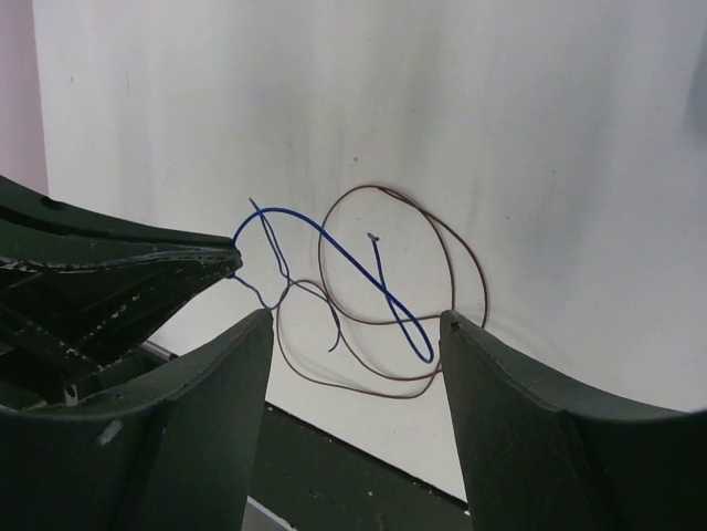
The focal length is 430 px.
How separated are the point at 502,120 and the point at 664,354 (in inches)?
6.55

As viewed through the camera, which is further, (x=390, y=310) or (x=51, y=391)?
(x=390, y=310)

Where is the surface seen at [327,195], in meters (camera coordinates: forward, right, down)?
(0.358, -0.026, -0.060)

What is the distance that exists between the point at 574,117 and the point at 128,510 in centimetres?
27.3

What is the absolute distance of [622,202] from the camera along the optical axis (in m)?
0.241

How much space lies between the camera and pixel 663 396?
0.797ft

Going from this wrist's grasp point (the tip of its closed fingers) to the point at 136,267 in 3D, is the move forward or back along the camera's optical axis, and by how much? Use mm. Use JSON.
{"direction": "forward", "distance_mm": 25}

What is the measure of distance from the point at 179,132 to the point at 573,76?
0.382m

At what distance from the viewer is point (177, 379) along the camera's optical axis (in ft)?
0.278

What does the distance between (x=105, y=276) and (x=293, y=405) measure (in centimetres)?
28.7

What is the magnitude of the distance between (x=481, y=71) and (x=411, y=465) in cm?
29.8

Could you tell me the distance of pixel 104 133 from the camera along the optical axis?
54.7 centimetres

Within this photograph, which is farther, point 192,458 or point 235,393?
point 235,393

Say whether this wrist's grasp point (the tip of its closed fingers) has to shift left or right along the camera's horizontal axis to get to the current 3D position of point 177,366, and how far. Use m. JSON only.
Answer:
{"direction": "left", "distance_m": 0.038}

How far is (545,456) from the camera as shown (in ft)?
0.207

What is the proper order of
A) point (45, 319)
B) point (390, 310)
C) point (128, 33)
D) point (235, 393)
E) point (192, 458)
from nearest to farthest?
point (192, 458) < point (235, 393) < point (45, 319) < point (390, 310) < point (128, 33)

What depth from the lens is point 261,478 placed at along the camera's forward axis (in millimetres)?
460

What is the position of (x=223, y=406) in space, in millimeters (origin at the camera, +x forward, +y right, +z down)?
(93, -29, 30)

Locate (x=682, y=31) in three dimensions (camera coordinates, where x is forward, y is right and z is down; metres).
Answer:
(0.216, 0.163, -0.119)

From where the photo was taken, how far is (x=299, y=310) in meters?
0.396

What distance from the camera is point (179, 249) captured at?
18.9 centimetres

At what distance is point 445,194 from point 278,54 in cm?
19.4

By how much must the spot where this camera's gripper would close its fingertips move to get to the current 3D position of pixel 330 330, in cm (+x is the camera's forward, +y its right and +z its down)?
(22.9, -2.3, 3.7)

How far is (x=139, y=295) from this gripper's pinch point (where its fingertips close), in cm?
10.0

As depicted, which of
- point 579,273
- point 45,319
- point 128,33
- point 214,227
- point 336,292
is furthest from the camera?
point 128,33

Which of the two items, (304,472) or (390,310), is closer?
(390,310)

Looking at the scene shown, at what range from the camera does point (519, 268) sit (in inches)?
10.96
